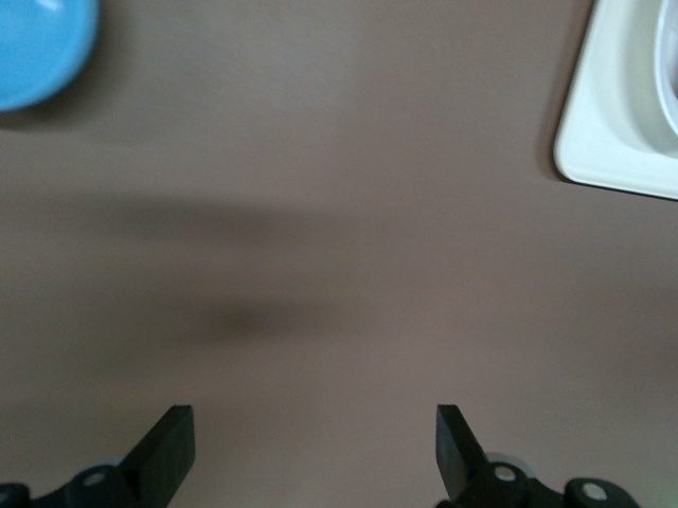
(1) Estimate, in the real 3D scene, the distance from the tray at column 608, row 139 to the blue bowl at column 37, row 53.
Options: 108.0 cm | 30.4 cm | 70.8 cm | 46.4 cm
Solution: 46.4 cm
(2) Give me the direct distance from the spot at column 165, row 36 to the spot at column 268, row 195.
Options: 58.1 cm | 124.2 cm | 12.7 cm | 27.2 cm
Solution: 12.7 cm
(3) How far is the spot at column 246, row 417 located from the spot at column 518, row 267?
Options: 14.3 cm | 63.2 cm | 30.0 cm | 6.8 cm
Solution: 30.0 cm
(4) Identify the one closer to the camera: the spot at column 46, row 162 or the tray at column 608, row 139.
Options: the tray at column 608, row 139 | the spot at column 46, row 162
Solution: the spot at column 46, row 162
(5) Measure how much further back the spot at column 246, row 417 is relative to the spot at column 165, row 36.
Options: 21.3 cm | 44.5 cm | 10.2 cm | 4.9 cm
Solution: 10.2 cm
(6) Estimate the distance from the camera to the blue bowl at column 37, row 53.
Options: 36.6 cm | 24.5 cm | 54.6 cm | 16.4 cm
Solution: 24.5 cm
